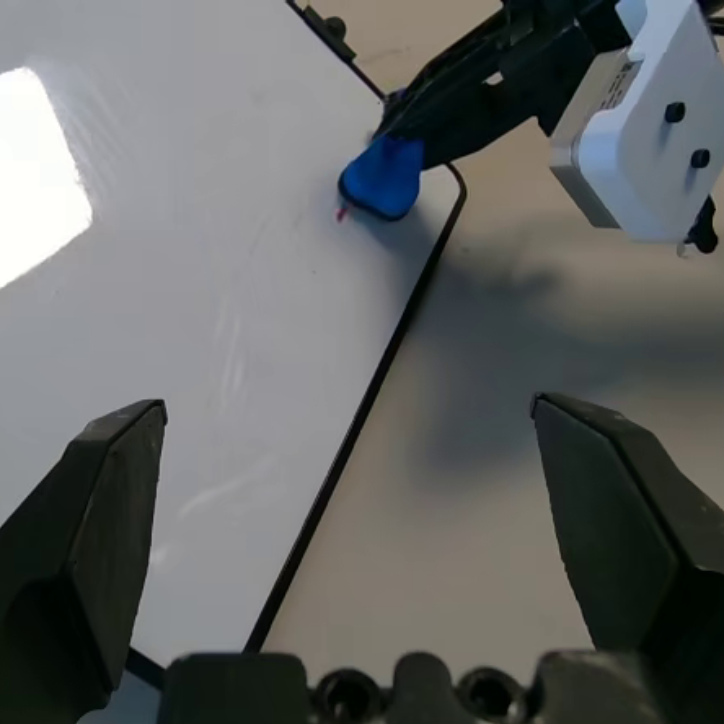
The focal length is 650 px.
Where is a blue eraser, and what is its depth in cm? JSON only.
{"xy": [379, 183], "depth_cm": 29.6}
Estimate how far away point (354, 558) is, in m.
0.217
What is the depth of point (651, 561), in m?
0.081
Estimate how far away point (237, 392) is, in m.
0.231
